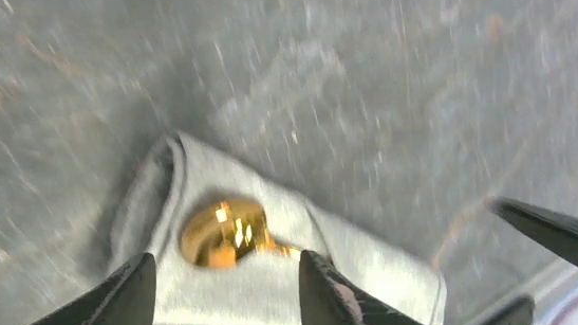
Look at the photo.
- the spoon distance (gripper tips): 6.8 centimetres
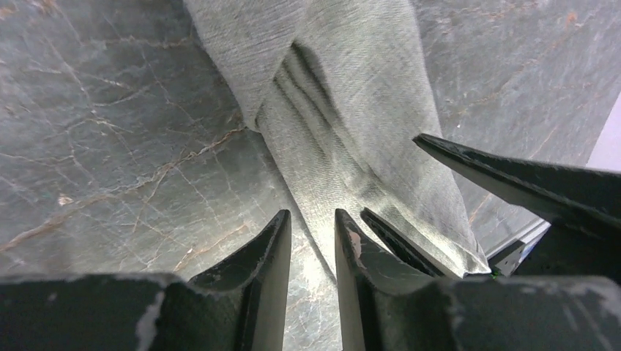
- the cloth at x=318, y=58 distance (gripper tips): 7.2 centimetres
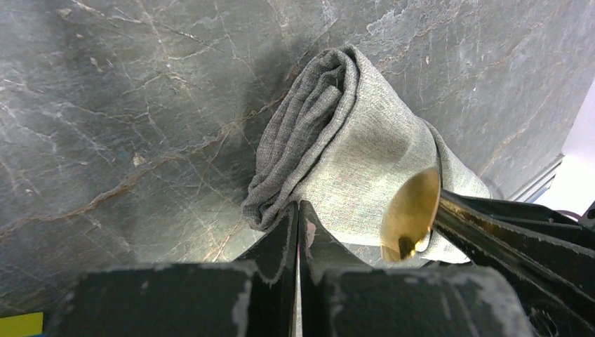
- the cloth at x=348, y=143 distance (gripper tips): 4.0 centimetres
